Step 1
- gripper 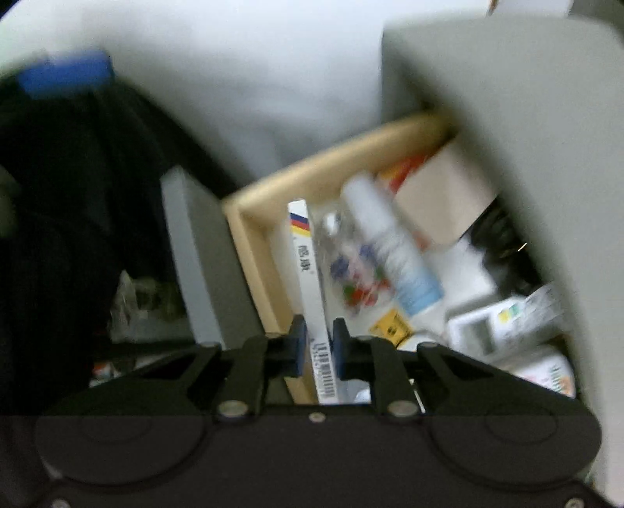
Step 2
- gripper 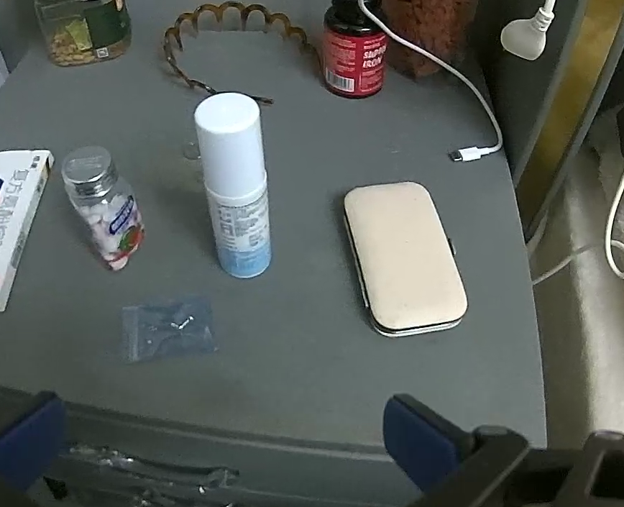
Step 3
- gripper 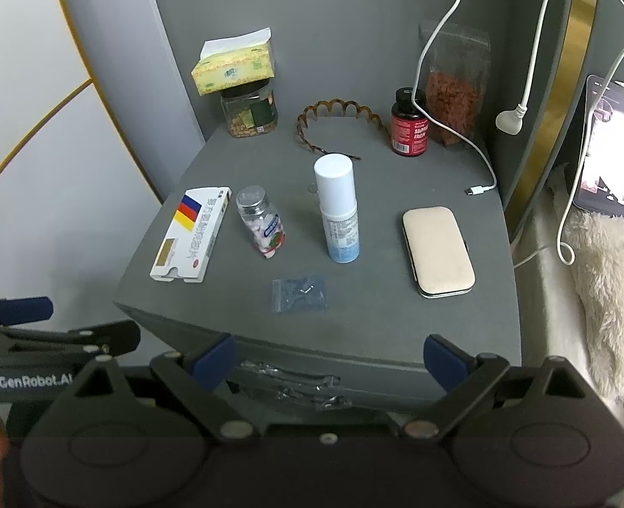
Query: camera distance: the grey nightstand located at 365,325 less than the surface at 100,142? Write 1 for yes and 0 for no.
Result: 1
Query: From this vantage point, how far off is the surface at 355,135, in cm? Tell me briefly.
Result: Roughly 45 centimeters from the viewpoint.
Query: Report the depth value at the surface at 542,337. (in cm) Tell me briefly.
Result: Roughly 27 centimeters from the viewpoint.
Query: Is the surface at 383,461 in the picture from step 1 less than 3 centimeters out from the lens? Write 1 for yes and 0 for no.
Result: 0
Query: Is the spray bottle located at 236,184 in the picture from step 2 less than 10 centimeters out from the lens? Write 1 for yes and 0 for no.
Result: 0
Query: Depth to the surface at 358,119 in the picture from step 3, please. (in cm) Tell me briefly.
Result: 47 centimeters from the camera.
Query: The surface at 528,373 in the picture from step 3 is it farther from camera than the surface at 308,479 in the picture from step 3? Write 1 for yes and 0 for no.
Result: 1
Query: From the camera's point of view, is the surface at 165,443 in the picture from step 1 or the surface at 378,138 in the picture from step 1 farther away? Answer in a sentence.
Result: That would be the surface at 378,138 in the picture from step 1.
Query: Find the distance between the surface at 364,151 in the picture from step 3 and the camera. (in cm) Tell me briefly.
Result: Approximately 42 centimeters.
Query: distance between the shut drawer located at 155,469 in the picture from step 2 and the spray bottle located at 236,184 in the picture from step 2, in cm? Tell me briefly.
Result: Best guess: 22 centimeters.
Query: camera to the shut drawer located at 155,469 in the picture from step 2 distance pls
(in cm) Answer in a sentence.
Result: The camera is 35 centimeters from the shut drawer located at 155,469 in the picture from step 2.
